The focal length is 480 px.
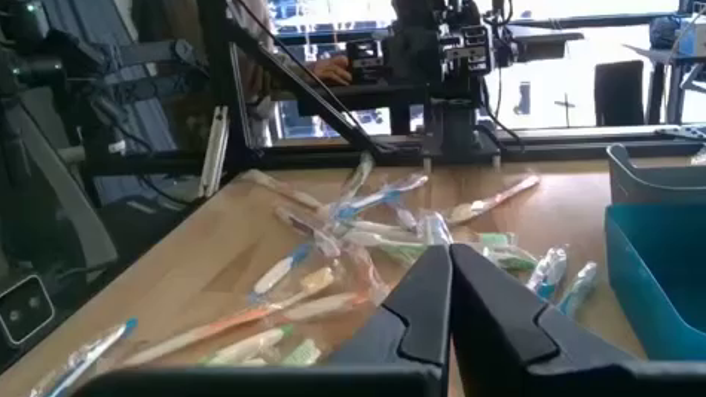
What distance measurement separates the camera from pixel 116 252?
1.869 ft

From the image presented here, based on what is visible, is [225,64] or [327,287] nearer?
[327,287]

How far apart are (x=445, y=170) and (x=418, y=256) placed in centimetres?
28.2

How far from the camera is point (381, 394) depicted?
0.114 feet

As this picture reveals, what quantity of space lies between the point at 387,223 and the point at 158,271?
24.3 centimetres

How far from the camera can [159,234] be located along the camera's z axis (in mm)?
598

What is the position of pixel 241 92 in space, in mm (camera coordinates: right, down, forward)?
(-171, -165, 768)

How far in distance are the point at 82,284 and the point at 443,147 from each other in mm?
494

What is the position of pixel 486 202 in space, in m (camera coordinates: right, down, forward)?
(0.166, 0.005, 0.583)

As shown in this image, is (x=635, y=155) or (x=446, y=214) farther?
(x=635, y=155)

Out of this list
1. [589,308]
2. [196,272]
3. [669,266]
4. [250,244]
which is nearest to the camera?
[589,308]

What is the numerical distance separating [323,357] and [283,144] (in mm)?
568

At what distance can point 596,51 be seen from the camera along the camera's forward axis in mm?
3256

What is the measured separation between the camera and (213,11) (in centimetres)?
71.8

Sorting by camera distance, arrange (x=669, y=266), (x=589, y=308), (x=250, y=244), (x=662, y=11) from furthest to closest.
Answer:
1. (x=662, y=11)
2. (x=250, y=244)
3. (x=669, y=266)
4. (x=589, y=308)

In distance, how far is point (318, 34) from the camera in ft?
11.850

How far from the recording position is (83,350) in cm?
39.7

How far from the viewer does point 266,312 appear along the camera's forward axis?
417 mm

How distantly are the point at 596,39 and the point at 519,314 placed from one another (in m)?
3.777

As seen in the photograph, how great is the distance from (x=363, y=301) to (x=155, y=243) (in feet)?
0.939

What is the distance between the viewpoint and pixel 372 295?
418mm

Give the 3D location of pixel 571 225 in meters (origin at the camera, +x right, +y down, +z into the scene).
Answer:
(0.244, 0.030, 0.515)
